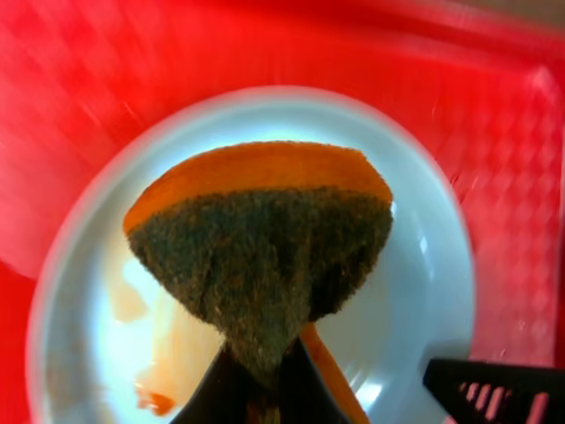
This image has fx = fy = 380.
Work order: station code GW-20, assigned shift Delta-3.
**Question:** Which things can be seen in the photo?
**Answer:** A dark cloth with an orange edge, a white plate with orange-brown smears, a red textured tray and parts of a black gripper are in view.

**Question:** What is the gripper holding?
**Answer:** A dark, fuzzy cloth with an orange edge

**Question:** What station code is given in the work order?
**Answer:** GW-20

**Question:** Along the viewing direction, how far away is the point at (283, 180)?
**Answer:** Approx. 7.6 cm.

**Question:** Depth-wise, which is further back, the point at (458, 287) or the spot near (259, 236)?
**Answer:** The point at (458, 287).

**Question:** If you measured straight from the spot near (259, 236) to the smeared plate near (424, 295) with a ruler, what would you get?
**Answer:** Approx. 15.2 cm.

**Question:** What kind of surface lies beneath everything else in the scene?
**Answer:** A red, textured tray-like surface

